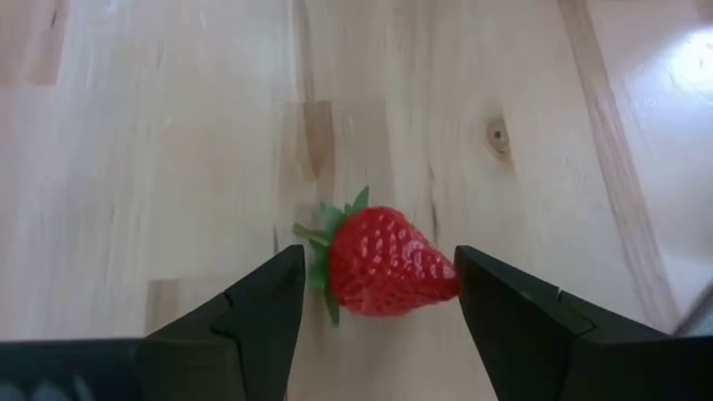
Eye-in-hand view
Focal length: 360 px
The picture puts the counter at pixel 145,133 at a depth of 14 cm.
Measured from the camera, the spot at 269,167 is 13 cm away.
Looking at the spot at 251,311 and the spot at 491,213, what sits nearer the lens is the spot at 251,311.
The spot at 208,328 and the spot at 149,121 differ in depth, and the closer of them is the spot at 208,328.
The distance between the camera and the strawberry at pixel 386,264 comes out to 11 cm.
